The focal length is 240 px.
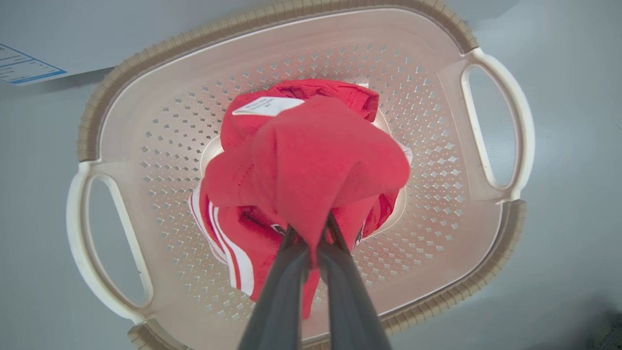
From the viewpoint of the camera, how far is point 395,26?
6.58 inches

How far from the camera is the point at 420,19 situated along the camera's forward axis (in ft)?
0.507

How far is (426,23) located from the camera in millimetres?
154

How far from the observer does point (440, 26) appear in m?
0.151
